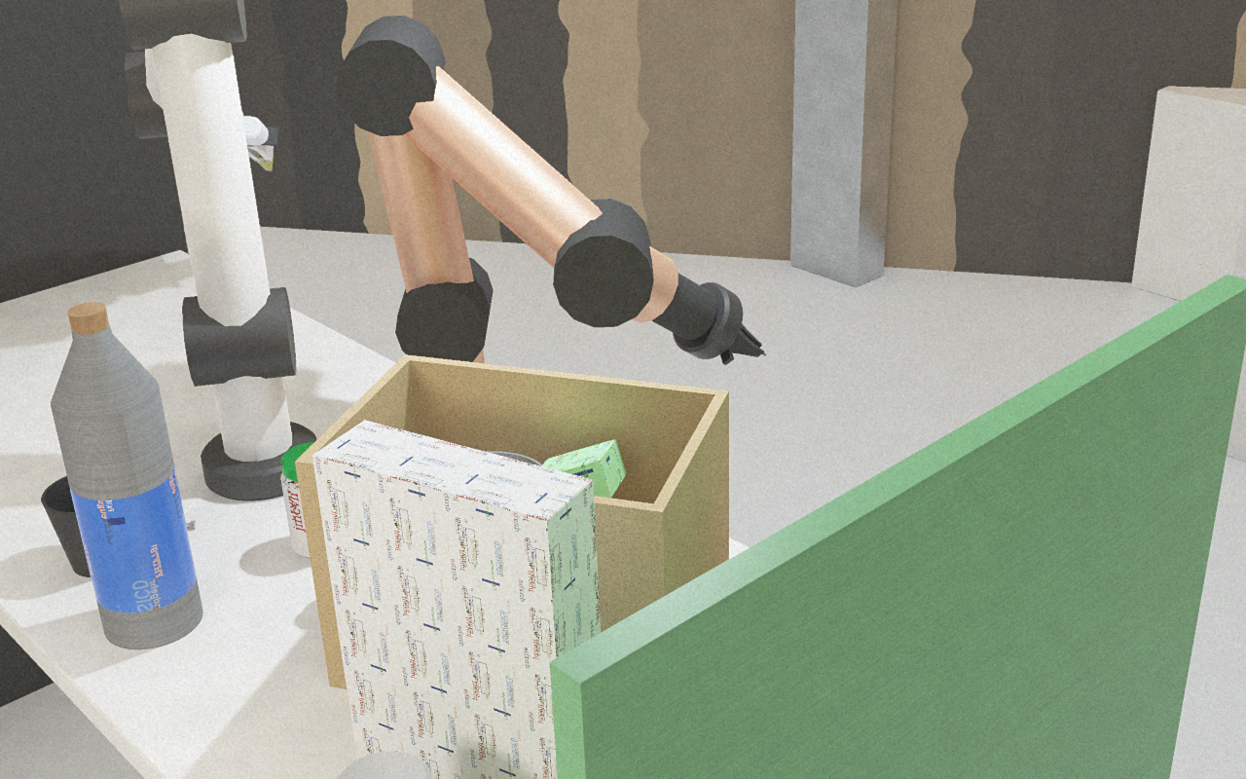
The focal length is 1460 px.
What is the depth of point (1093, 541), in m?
0.906
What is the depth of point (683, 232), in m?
3.770
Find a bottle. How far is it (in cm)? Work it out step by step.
Position in the image: (125, 488)
Opposite edges: (86, 303), (155, 648)
Size in pixels = √((155 - 86)² + (648 - 303)²) = 352 px
Real size ≈ 31.8 cm
Depth = focal length · real size / size in pixels = 1460 · 31.8 / 352 = 131.9 cm
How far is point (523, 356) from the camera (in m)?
3.273
